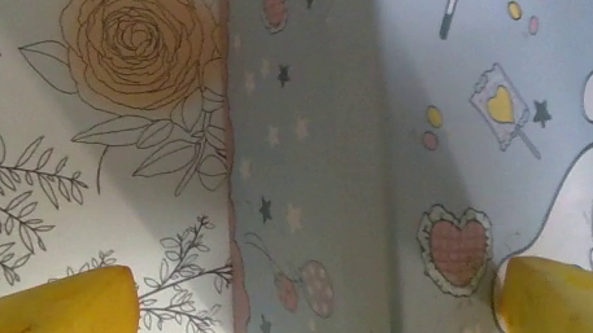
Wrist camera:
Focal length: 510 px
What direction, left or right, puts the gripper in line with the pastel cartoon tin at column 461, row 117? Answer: right
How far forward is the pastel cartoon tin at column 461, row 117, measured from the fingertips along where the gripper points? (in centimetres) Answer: 1
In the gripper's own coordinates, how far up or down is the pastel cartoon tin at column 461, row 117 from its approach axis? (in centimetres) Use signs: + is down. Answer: -3
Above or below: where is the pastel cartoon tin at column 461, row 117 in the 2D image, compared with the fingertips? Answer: above
